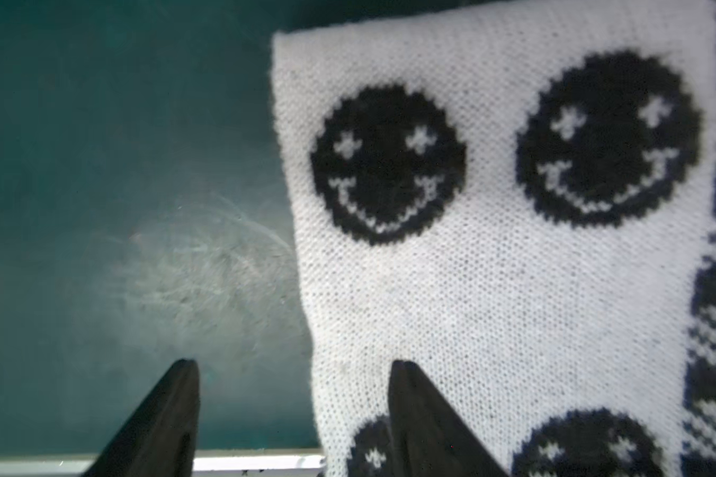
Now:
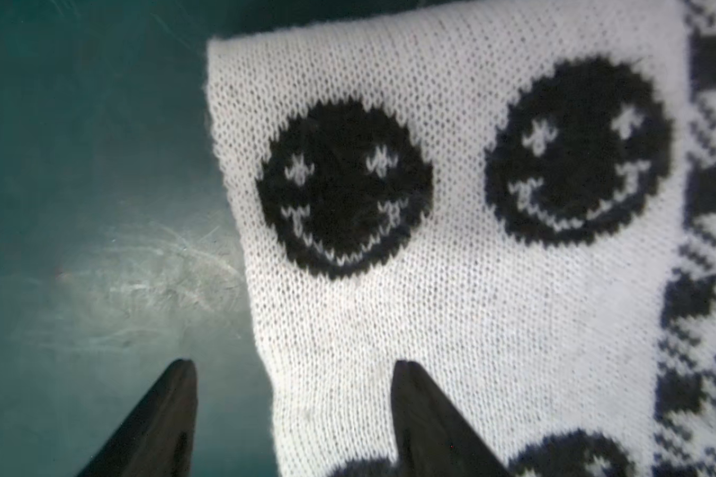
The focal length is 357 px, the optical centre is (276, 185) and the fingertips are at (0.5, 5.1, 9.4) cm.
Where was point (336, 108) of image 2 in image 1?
[382, 91]
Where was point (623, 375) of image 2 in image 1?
[650, 358]
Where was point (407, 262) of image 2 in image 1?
[440, 235]
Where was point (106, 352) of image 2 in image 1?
[166, 305]
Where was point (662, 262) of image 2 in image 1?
[691, 249]
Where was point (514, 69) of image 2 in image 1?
[545, 60]
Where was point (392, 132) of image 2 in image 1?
[431, 114]
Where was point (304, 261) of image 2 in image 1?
[347, 227]
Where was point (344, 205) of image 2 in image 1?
[386, 178]
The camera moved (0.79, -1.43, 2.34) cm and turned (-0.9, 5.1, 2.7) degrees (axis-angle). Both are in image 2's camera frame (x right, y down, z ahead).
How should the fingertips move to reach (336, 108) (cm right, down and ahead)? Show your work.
Same point in image 1: (382, 91)
Lens distortion: small, but non-square pixels can throw off triangulation
Depth by eye ≈ 12.9 cm
Right of the camera ≈ 2.2 cm
Down from the camera ≈ -2.6 cm
Offset = (right, down, depth) − fingertips = (2.2, -2.6, 12.9) − (0.5, 5.1, 9.4) = (1.7, -7.7, 3.5) cm
Is that point where the fingertips would close? no
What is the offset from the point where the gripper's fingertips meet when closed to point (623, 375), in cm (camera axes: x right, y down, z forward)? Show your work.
Same point in image 1: (650, 358)
Lens distortion: small
Corrected for the turn = (650, 358) rotated by (0.9, -5.1, -2.7) degrees = (593, 322)
Disparity in y = 322 − 375 = -53 px
Pixels from centre = 322 − 185 = 137 px
Depth = (focal length × move down − pixels from centre × move ahead) / disparity = (357 × (-1.43) − 137 × 2.34) / (-53) = (-510.51 − 320.58) / (-53) = -831.09 / (-53) = 15.7 cm
Right of the camera ≈ 15.3 cm
Down from the camera ≈ 7.8 cm
Offset = (right, down, depth) − fingertips = (15.3, 7.8, 15.7) − (0.5, 5.1, 9.4) = (14.8, 2.7, 6.3) cm
Is that point where the fingertips would close? no
